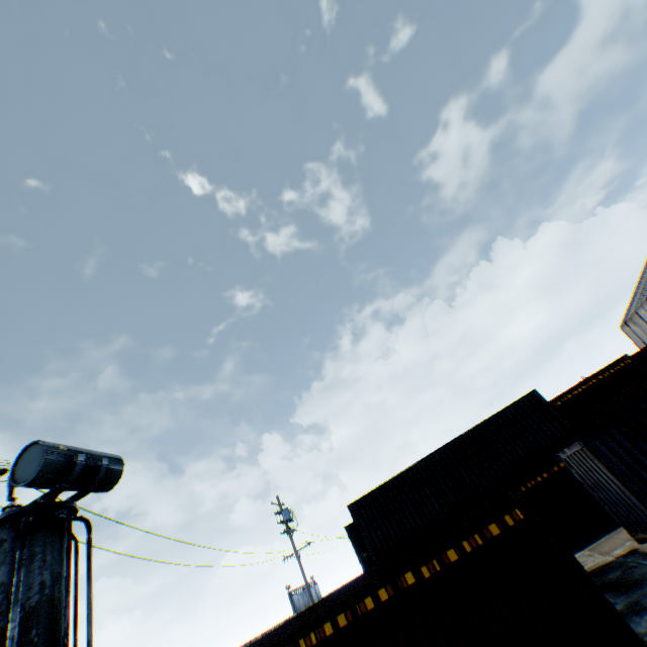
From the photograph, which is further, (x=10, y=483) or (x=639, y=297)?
(x=639, y=297)

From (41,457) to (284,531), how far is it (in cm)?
2010

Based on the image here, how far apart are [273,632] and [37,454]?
559 centimetres

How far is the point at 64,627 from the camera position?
17.9 feet

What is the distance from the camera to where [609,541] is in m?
11.8

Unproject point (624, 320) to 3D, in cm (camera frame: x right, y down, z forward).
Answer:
(4056, -34, 4362)

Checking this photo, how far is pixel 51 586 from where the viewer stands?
554 centimetres

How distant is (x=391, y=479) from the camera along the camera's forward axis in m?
17.9

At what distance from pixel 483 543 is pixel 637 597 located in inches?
193

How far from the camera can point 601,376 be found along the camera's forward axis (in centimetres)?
2384

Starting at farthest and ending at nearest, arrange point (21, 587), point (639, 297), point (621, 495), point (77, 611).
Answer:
point (639, 297) > point (621, 495) > point (77, 611) > point (21, 587)

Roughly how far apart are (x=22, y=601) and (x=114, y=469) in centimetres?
229

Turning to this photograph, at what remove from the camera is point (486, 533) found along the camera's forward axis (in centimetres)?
593

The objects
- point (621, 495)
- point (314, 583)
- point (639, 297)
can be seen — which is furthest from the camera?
point (314, 583)

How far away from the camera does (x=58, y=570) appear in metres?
5.77

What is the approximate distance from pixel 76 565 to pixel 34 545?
4.90 feet

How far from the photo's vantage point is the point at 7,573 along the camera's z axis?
539 cm

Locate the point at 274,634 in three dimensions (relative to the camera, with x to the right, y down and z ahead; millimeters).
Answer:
(-936, 5935, 6176)

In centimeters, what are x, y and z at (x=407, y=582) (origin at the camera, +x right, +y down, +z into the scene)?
(155, 476, 594)

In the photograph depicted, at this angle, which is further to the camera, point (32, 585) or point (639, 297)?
point (639, 297)

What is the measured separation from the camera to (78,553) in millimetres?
6883

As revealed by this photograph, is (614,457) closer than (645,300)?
Yes

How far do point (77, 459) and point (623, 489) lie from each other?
44.7ft
